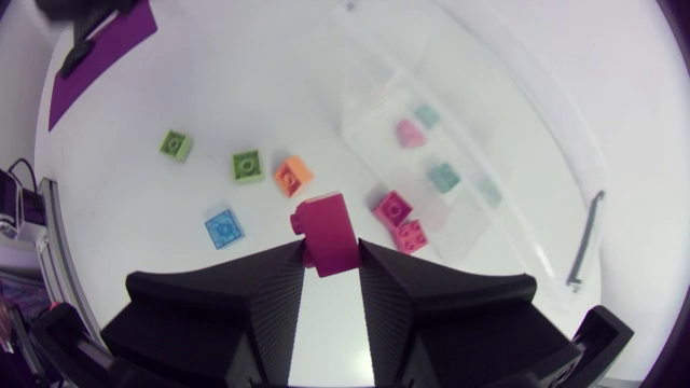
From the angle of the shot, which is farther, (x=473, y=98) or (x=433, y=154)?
(x=473, y=98)

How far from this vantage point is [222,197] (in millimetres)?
260

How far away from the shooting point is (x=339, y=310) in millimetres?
243

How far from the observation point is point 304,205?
0.097 m

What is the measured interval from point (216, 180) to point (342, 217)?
8.71 inches

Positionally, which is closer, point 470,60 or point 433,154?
point 433,154

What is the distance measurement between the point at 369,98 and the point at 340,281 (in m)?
0.233

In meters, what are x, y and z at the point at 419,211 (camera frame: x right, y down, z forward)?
(0.103, 0.037, 0.285)

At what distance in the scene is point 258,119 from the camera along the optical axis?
292mm

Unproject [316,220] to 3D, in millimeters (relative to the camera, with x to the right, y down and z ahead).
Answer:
(-7, 15, 96)

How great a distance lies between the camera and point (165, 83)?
11.48 inches

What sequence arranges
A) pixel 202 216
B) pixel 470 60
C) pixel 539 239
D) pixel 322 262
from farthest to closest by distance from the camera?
pixel 470 60 > pixel 539 239 > pixel 202 216 > pixel 322 262

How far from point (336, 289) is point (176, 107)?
1.050ft

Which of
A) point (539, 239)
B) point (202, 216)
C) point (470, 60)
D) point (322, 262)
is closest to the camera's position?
point (322, 262)

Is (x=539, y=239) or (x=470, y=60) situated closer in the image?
(x=539, y=239)

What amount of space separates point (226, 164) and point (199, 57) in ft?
0.660

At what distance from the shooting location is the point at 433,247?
0.903ft

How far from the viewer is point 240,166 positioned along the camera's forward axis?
260 mm

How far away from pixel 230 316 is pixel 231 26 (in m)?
0.450

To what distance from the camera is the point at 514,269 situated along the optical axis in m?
0.280

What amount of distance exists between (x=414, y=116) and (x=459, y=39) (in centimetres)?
26.7

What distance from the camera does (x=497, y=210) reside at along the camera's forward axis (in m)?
0.301

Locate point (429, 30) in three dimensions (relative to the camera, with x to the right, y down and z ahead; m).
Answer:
(0.114, -0.183, 0.241)
